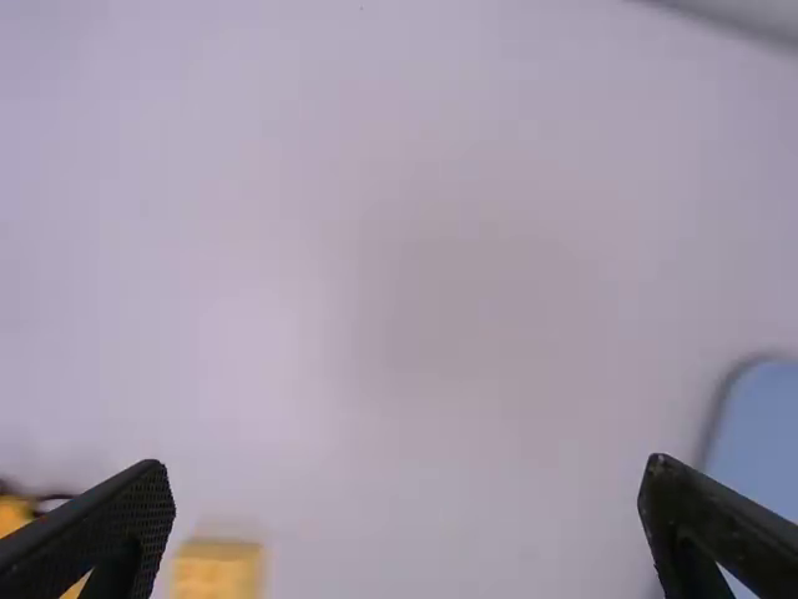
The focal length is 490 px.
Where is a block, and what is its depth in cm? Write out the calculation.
Position in the image: (215, 568)
Edges: (173, 569), (261, 569)
Apparent size = 261 - 173 = 88 px
True size ≈ 4.9 cm
Depth = focal length · true size / apparent size = 490 · 4.9 / 88 = 27.3 cm
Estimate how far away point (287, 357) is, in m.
0.295
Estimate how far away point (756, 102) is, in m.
0.294
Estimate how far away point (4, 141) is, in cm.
28.7
